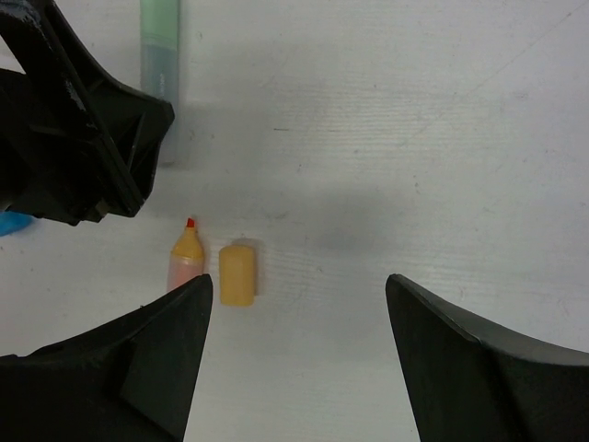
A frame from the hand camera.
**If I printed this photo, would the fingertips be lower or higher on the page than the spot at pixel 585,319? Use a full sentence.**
The fingertips are higher in the photo.

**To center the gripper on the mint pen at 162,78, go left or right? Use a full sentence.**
Measured against the claw, the mint pen at 162,78 lies left.

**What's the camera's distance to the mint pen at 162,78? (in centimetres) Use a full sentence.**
The mint pen at 162,78 is at a depth of 24 cm.

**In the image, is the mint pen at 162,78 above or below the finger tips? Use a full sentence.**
The mint pen at 162,78 appears above the finger tips in the image.

